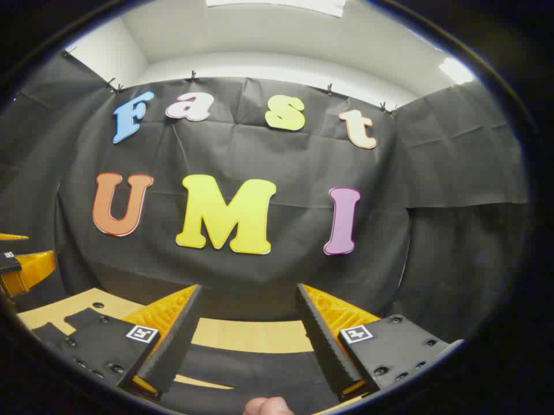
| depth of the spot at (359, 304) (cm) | 72.0 |
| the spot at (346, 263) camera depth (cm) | 73.0 |
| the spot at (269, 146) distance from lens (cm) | 73.5 |
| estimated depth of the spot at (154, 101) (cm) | 63.3 |
